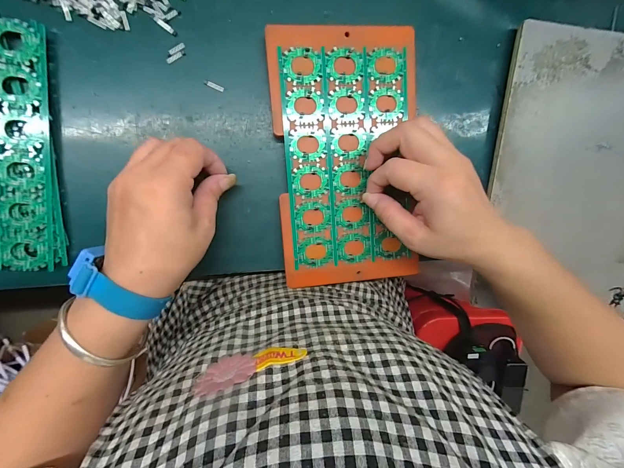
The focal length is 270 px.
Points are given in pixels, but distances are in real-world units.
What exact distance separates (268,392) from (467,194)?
189mm

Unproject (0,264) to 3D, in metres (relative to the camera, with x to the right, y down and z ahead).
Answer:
(-0.266, 0.026, 0.234)

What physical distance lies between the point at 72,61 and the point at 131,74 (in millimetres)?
48

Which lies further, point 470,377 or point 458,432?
point 470,377

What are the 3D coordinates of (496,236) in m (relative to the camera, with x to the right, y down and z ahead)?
(0.145, 0.002, 0.216)

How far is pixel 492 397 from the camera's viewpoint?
188 mm

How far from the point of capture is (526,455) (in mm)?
152

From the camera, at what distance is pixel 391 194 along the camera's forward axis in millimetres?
242

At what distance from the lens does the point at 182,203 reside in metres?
0.19

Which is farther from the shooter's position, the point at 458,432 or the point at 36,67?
the point at 36,67

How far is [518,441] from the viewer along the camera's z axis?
15.9 centimetres

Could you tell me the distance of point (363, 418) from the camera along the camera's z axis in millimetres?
139

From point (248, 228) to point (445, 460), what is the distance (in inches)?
8.80

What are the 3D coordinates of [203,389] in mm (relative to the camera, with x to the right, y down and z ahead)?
(-66, 95, 167)

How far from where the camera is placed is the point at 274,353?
18.6 centimetres

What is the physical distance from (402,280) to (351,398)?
0.33 meters

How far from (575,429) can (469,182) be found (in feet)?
0.68

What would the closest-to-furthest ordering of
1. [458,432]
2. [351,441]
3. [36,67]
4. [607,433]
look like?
[351,441]
[458,432]
[607,433]
[36,67]

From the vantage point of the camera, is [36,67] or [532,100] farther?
[532,100]

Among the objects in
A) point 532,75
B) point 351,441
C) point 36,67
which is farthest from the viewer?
point 532,75

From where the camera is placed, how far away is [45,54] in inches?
8.96

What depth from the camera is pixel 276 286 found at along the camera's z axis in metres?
0.30

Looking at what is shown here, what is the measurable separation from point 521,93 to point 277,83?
9.78 inches
